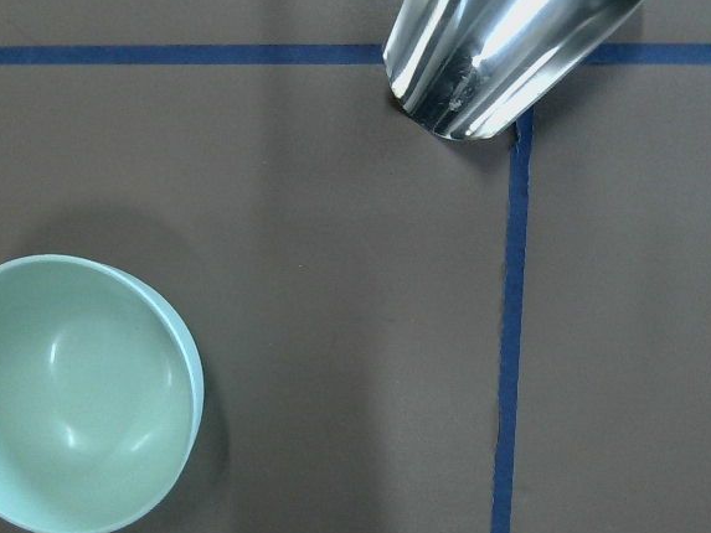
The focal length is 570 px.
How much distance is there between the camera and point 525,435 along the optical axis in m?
0.305

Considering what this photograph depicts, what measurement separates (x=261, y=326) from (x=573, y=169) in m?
0.184

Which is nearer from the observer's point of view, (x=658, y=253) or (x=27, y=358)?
(x=658, y=253)

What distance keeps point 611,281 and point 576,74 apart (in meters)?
0.106

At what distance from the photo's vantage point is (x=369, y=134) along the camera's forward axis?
0.301m

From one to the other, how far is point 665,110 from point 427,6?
0.128 metres

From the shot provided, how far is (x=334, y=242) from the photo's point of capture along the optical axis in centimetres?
30.7

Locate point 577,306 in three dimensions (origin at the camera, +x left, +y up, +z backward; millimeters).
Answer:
(-115, -21, -297)

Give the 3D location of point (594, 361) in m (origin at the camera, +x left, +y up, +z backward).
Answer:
(-0.124, -0.049, -0.298)

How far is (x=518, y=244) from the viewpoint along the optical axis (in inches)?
11.72

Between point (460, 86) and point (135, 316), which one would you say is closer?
point (460, 86)

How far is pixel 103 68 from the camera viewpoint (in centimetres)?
31.3

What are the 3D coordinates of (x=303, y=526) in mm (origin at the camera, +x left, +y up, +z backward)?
(29, -146, -321)

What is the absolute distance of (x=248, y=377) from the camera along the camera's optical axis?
1.046 ft

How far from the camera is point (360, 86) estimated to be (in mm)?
300

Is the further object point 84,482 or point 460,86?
point 84,482

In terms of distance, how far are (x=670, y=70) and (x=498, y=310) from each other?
0.145m

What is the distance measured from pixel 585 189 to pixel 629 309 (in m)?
0.066

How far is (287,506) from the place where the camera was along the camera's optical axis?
0.321 metres

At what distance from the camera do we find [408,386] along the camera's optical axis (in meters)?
0.309

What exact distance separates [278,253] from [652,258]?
0.632 ft
